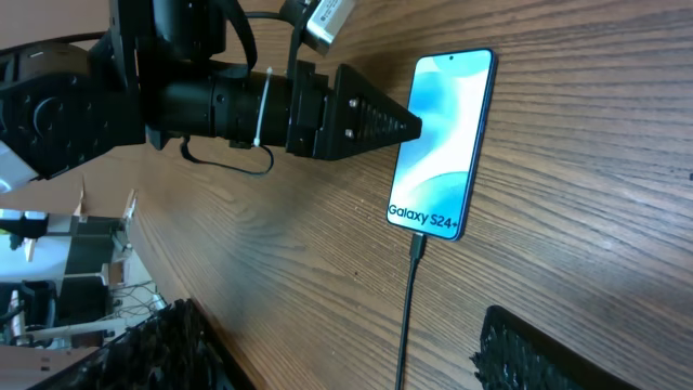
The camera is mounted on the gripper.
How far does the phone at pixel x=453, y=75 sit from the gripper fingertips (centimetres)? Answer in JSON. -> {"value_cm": 26.0}
